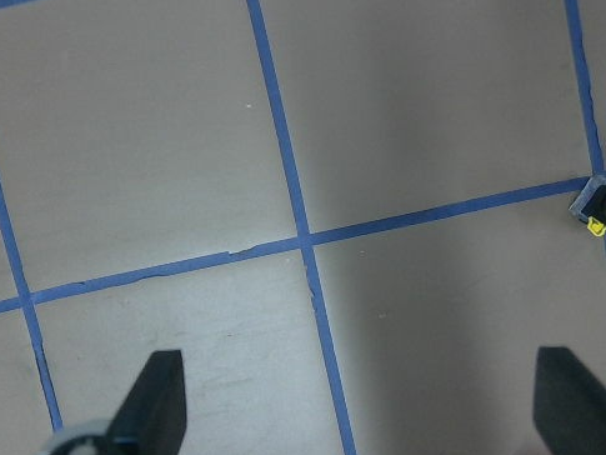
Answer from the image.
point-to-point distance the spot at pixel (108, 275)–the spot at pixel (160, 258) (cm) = 4.6
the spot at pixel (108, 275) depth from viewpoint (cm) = 48.1
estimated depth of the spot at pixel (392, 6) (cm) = 45.6
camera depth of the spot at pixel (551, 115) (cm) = 45.5
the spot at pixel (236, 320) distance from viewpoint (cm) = 47.9
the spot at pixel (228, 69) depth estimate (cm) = 46.5
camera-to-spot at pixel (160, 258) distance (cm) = 47.8
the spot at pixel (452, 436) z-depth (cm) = 47.7
